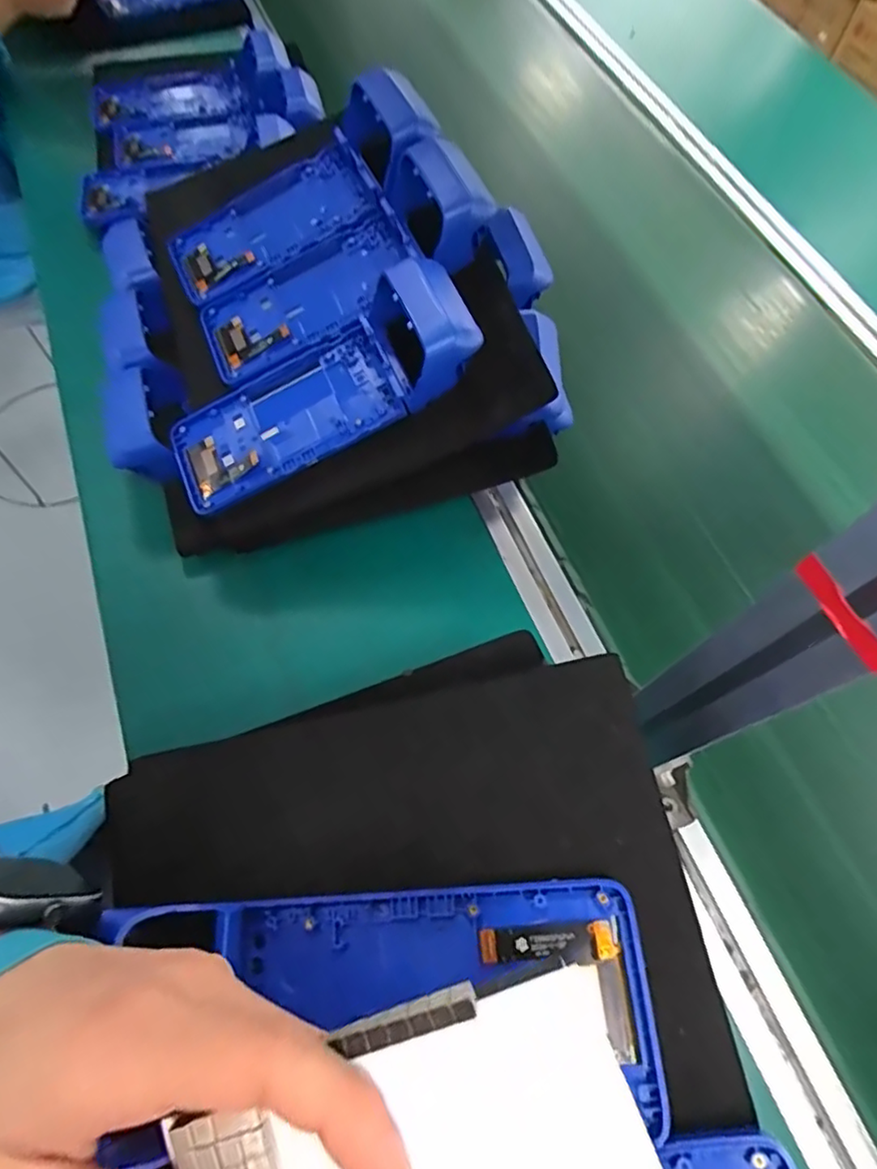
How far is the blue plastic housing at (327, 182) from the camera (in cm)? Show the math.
Edge pixels: (189, 297), (419, 97)
Actual size ~ 23.8 cm
Size in the image = sqrt((419 - 189)**2 + (297 - 97)**2) = 305 px
Focal length ~ 610 px
Distance = focal length * actual size / size in the image = 610 * 23.8 / 305 = 47.6 cm
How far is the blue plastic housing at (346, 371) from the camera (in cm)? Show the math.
Edge pixels: (187, 498), (462, 299)
Actual size ~ 23.7 cm
Size in the image = sqrt((462 - 187)**2 + (498 - 299)**2) = 339 px
Distance = focal length * actual size / size in the image = 610 * 23.7 / 339 = 42.6 cm
